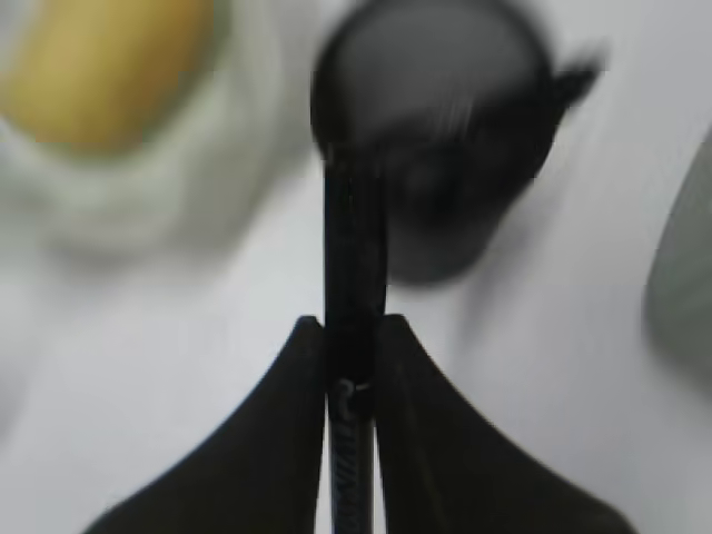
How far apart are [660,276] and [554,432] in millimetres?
74

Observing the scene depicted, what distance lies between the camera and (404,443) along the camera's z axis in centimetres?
7.7

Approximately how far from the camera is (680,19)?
0.672ft

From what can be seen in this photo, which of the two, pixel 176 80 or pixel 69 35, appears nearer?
pixel 69 35

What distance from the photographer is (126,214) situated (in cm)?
22.3

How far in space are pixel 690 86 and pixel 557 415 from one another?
0.136 meters

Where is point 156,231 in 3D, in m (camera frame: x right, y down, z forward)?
(-0.082, -0.006, 0.223)

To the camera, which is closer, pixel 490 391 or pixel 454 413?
pixel 454 413

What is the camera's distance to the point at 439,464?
0.068 m

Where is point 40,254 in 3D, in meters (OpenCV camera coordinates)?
(-0.130, 0.003, 0.226)

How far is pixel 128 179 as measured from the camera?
21.6cm

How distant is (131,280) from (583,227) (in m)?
0.182

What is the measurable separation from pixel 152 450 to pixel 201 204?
102mm

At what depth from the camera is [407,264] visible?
202mm

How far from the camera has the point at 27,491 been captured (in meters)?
0.227

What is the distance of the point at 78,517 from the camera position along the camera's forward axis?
0.737ft

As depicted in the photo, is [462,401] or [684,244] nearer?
[462,401]
